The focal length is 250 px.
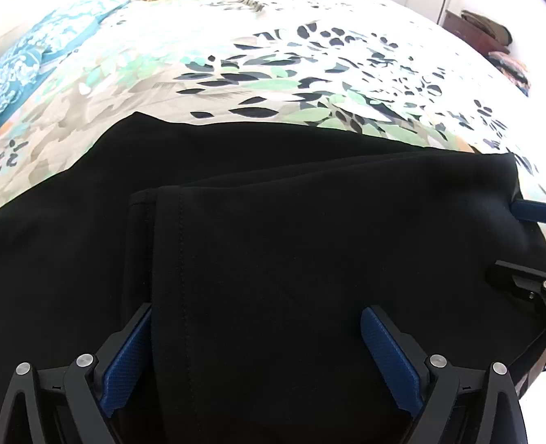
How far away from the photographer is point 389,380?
0.232 ft

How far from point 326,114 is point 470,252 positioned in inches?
6.24

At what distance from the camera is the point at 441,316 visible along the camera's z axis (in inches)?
3.97

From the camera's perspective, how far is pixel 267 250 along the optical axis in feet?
0.351

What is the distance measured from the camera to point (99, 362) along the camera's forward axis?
57mm

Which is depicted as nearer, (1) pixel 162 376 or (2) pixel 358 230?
(1) pixel 162 376

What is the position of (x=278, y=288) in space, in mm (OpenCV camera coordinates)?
(2, 27, 101)

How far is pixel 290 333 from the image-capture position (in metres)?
0.094

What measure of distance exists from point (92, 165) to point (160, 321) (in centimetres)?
12.0

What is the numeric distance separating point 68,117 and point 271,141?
27.7 cm

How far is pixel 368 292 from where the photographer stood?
0.347ft

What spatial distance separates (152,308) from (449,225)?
16.6 cm

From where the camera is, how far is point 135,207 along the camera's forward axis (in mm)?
115

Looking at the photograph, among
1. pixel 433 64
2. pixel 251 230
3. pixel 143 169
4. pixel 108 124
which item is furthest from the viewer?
pixel 433 64

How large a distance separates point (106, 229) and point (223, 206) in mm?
70

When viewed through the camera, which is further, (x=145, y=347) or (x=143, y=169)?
(x=143, y=169)

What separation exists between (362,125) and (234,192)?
144 millimetres

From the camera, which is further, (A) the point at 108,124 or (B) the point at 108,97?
(B) the point at 108,97

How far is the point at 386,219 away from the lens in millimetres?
120

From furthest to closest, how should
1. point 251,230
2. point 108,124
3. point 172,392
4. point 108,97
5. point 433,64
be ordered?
1. point 433,64
2. point 108,97
3. point 108,124
4. point 251,230
5. point 172,392

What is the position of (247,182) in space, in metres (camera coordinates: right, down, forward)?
(-0.013, -0.020, 0.128)

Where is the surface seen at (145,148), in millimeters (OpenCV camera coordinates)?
(-81, -48, 141)

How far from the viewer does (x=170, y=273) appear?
94mm
